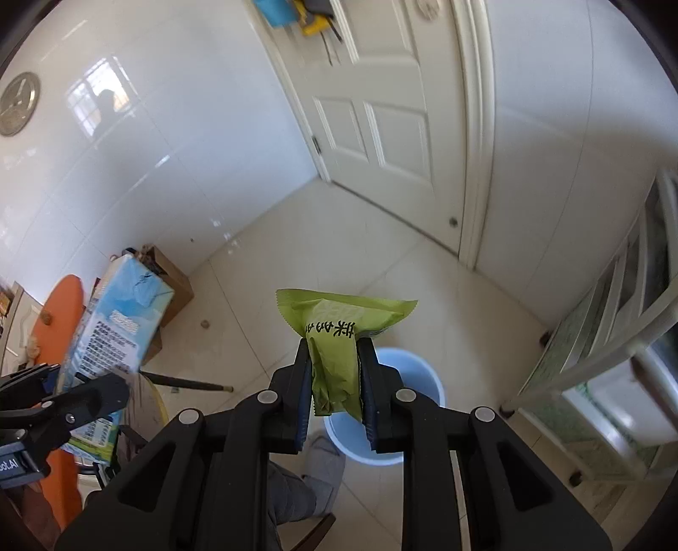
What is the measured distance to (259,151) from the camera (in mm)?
1155

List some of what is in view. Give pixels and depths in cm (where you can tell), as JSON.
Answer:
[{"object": "grey-clad leg", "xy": [304, 478]}, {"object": "white rack", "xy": [614, 331]}, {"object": "orange panel", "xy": [59, 347]}, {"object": "green wrapper", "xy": [339, 335], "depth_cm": 10.5}, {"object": "cardboard box", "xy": [182, 292], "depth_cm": 111.7}, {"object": "closed white door", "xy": [381, 106], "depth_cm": 66.8}]

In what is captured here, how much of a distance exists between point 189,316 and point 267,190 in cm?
76.3

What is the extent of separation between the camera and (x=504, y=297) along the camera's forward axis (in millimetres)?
756

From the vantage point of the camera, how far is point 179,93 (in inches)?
29.31

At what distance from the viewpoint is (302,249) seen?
3.758ft

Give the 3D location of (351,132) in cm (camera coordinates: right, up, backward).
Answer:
(7.3, 57.4, -90.5)

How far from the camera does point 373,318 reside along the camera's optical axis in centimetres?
11.2

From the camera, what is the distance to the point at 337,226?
1.165 metres

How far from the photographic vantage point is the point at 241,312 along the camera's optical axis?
3.417 feet

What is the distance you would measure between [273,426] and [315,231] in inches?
45.43

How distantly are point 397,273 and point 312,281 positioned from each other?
330 mm

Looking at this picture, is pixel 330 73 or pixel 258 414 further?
pixel 330 73

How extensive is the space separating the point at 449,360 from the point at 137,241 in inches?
55.15

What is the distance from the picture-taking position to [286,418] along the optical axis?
0.234 feet

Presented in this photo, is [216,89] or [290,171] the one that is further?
[290,171]

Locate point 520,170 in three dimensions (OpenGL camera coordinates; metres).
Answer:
(0.425, 0.247, -0.439)

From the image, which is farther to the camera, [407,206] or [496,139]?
[407,206]
